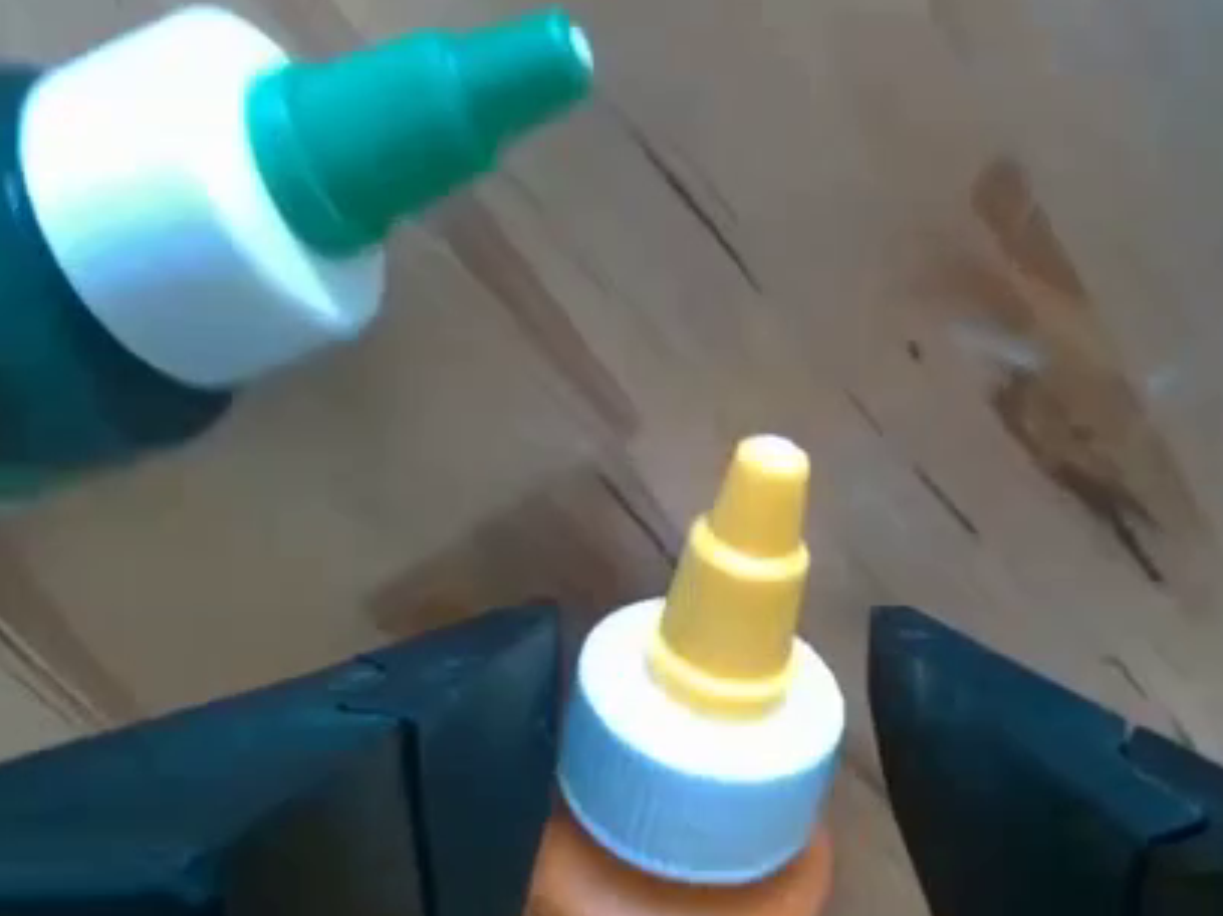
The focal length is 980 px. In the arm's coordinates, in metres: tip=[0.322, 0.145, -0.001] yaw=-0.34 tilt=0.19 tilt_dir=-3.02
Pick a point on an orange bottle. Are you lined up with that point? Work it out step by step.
Orange bottle: at (682, 884)
Spot straight below the gripper: (731, 642)
Gap right in the picture ≈ -0.002 m
Gap up in the picture ≈ -0.010 m
Picture right, in the arm's axes = (cos(yaw), sin(yaw)) = (cos(-0.34), sin(-0.34)) = (0.943, -0.333)
Picture up, in the arm's axes = (-sin(yaw), cos(yaw)) = (0.333, 0.943)
Move = gap right * picture right + gap up * picture up = -0.002 * (0.943, -0.333) + (-0.010) * (0.333, 0.943) = (-0.005, -0.009) m
Goal = tip + move = (0.322, 0.145) + (-0.005, -0.009) = (0.317, 0.136) m
Distance to move = sqrt((-0.005)^2 + (-0.009)^2) = 0.010 m
Lined up (within 0.02 m)? 0.010 < 0.02, so yes
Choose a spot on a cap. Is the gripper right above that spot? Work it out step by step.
Cap: at (709, 703)
Spot straight below the gripper: (731, 642)
Gap right in the picture ≈ -0.001 m
Gap up in the picture ≈ 0.006 m (measured parallel to the ground, though from here the point appears below the landing spot)
Picture right, in the arm's axes = (cos(yaw), sin(yaw)) = (cos(-0.34), sin(-0.34)) = (0.943, -0.333)
Picture up, in the arm's axes = (-sin(yaw), cos(yaw)) = (0.333, 0.943)
Move = gap right * picture right + gap up * picture up = -0.001 * (0.943, -0.333) + 0.006 * (0.333, 0.943) = (0.001, 0.006) m
Goal = tip + move = (0.322, 0.145) + (0.001, 0.006) = (0.323, 0.151) m
Distance to move = sqrt(0.001^2 + 0.006^2) = 0.006 m
Lined up (within 0.02 m)? 0.006 < 0.02, so yes
